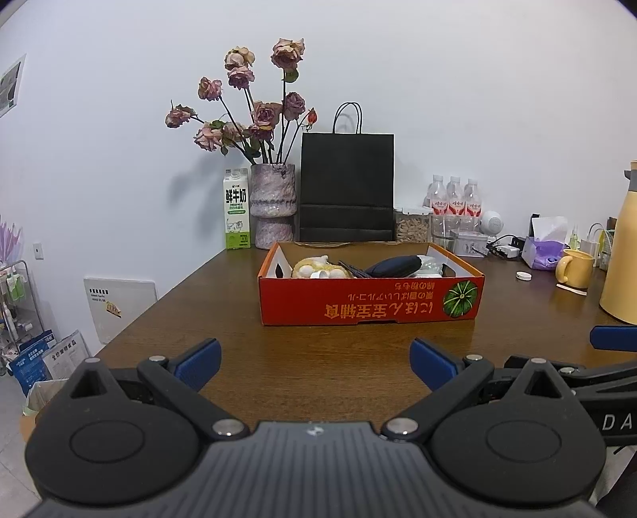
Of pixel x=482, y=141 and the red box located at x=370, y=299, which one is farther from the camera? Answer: pixel x=482, y=141
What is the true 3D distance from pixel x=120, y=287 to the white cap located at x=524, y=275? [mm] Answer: 1378
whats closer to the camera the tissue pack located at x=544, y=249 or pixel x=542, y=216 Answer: tissue pack located at x=544, y=249
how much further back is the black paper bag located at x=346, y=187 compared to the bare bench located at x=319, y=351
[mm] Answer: 429
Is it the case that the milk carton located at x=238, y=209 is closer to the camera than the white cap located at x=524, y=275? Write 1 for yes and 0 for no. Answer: 0
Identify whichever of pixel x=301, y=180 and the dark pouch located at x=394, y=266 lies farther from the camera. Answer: pixel x=301, y=180
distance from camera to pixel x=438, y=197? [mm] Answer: 839
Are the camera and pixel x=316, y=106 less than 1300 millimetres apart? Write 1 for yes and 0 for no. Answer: 1
